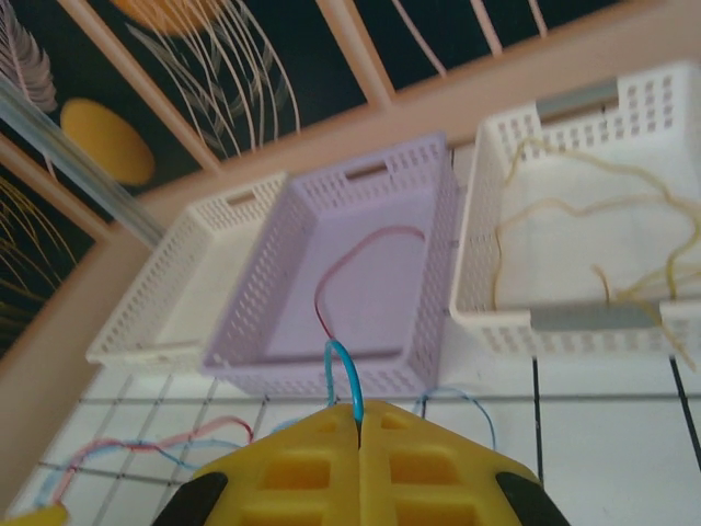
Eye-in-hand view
Point <531, 114> is how far from the camera? Tell me briefly. Roughly 49.2 centimeters from the viewpoint.
I need to know if point <115, 424> is closer than 100 centimeters to the camera. (Y/N) Y
Could you estimate how far point <613, 43> is from the camera? Tell me briefly. Roughly 51.2 centimeters from the viewpoint.
